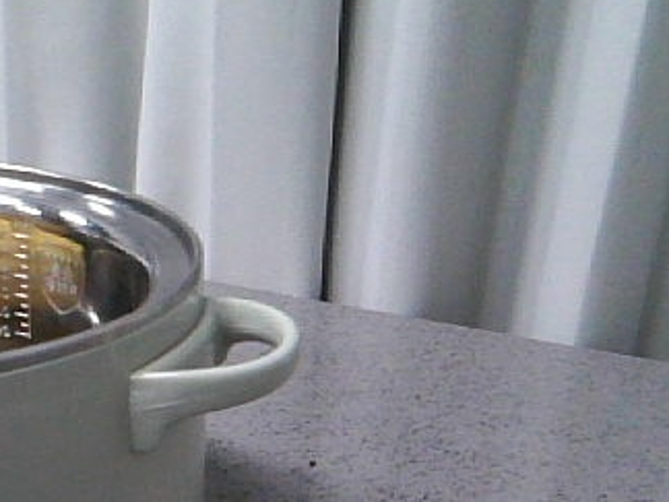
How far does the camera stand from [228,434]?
50.6 centimetres

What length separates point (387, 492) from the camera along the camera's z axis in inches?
18.41

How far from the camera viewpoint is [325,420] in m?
0.533

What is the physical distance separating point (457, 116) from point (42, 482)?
47.9cm

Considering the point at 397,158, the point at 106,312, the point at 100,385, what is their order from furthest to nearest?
1. the point at 397,158
2. the point at 106,312
3. the point at 100,385

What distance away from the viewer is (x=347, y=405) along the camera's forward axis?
553 millimetres

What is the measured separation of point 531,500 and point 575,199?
0.821 ft

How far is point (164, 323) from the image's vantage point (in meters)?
0.288

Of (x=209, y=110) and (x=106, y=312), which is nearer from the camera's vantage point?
(x=106, y=312)

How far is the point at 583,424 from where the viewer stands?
561 mm

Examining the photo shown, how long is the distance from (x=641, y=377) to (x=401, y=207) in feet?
0.603

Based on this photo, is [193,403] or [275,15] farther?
[275,15]

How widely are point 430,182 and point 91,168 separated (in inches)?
10.26

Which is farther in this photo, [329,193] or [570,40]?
[329,193]

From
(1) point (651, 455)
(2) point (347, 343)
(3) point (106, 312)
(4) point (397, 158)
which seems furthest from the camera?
(4) point (397, 158)

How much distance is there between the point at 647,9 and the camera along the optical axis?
0.629 m

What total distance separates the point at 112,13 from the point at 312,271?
23.8cm

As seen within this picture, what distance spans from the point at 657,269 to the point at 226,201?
291mm

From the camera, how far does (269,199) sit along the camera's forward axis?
0.711 meters

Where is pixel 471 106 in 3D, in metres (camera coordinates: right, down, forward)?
(0.089, -0.094, 0.688)

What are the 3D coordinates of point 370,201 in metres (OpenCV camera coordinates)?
(0.024, -0.034, 0.704)

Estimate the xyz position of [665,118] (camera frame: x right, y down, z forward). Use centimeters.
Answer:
(20.1, -8.0, 66.0)

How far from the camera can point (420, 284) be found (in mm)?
711
